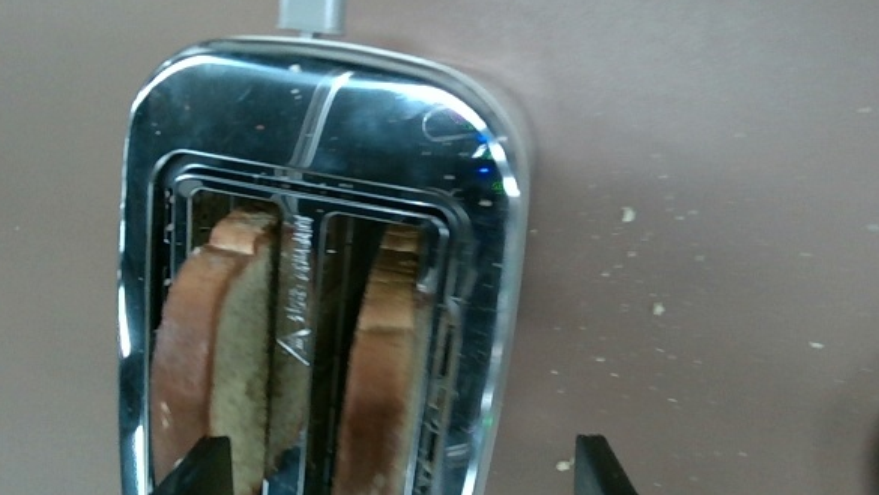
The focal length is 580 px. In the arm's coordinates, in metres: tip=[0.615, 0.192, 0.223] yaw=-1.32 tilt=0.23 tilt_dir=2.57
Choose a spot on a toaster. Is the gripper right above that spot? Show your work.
Toaster: at (352, 139)
Going straight down, the gripper lands at: (416, 419)
Offset right in the image ≈ -0.026 m
Offset up in the image ≈ 0.083 m
Image right, in the arm's axes = (cos(yaw), sin(yaw)) = (cos(-1.32), sin(-1.32)) = (0.248, -0.969)
Image up, in the arm's axes = (-sin(yaw), cos(yaw)) = (0.969, 0.248)
Move = offset right × image right + offset up × image up = -0.026 × (0.248, -0.969) + 0.083 × (0.969, 0.248) = (0.074, 0.046) m
Goal = tip + move = (0.615, 0.192) + (0.074, 0.046) = (0.689, 0.238) m
Length of the move = √(0.074² + 0.046²) = 0.087 m
Lined up (within 0.02 m)? 0.087 ≥ 0.02, so no
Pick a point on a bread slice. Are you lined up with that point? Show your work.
Bread slice: at (382, 393)
Going straight down, the gripper lands at: (416, 419)
Offset right in the image ≈ -0.008 m
Offset up in the image ≈ 0.011 m
Image right, in the arm's axes = (cos(yaw), sin(yaw)) = (cos(-1.32), sin(-1.32)) = (0.248, -0.969)
Image up, in the arm's axes = (-sin(yaw), cos(yaw)) = (0.969, 0.248)
Move = offset right × image right + offset up × image up = -0.008 × (0.248, -0.969) + 0.011 × (0.969, 0.248) = (0.009, 0.010) m
Goal = tip + move = (0.615, 0.192) + (0.009, 0.010) = (0.624, 0.202) m
Length of the move = √(0.009² + 0.010²) = 0.013 m
Lined up (within 0.02 m)? 0.013 < 0.02, so yes
